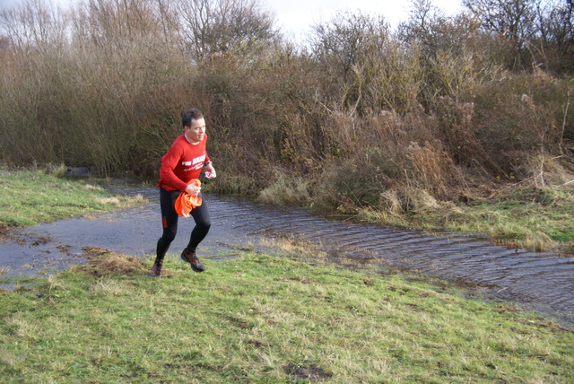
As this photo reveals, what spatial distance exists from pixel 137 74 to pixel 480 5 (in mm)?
16354

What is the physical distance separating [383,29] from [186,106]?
814cm

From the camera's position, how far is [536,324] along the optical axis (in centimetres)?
526

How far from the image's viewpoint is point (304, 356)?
13.4ft

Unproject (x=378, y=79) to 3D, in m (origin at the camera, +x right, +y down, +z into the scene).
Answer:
(3.24, -3.96, 18.38)

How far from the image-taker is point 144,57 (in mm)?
23156

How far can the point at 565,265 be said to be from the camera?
7.92 m

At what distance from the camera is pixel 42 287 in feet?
19.6

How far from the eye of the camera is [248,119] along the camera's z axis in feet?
66.4

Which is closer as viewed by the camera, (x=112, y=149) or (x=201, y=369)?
(x=201, y=369)

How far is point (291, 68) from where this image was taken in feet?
63.2

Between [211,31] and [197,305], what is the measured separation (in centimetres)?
3074

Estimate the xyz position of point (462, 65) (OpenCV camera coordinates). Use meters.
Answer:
(5.95, -4.31, 17.72)

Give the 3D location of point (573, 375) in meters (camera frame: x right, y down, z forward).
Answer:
(2.13, 1.36, 3.87)

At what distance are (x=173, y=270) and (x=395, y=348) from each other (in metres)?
3.45

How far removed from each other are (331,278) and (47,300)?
3328 millimetres

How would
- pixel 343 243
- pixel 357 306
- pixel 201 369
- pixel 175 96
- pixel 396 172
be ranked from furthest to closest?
pixel 175 96, pixel 396 172, pixel 343 243, pixel 357 306, pixel 201 369

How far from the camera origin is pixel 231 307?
17.4ft

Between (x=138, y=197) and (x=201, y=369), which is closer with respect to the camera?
(x=201, y=369)

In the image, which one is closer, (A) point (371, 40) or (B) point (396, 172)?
(B) point (396, 172)

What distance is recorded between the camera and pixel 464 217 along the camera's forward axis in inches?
449

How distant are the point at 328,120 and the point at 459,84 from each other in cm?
449

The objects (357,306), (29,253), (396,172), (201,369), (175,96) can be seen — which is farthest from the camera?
(175,96)
